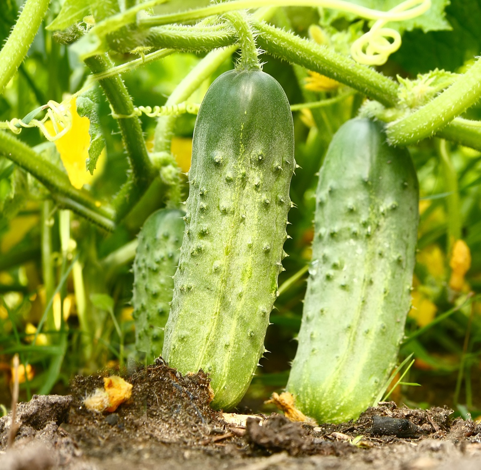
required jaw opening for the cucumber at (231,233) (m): 0.033
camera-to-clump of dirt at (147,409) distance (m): 0.261
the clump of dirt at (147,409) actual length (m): 0.046
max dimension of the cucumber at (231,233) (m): 0.111
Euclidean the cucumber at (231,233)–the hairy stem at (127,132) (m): 0.065
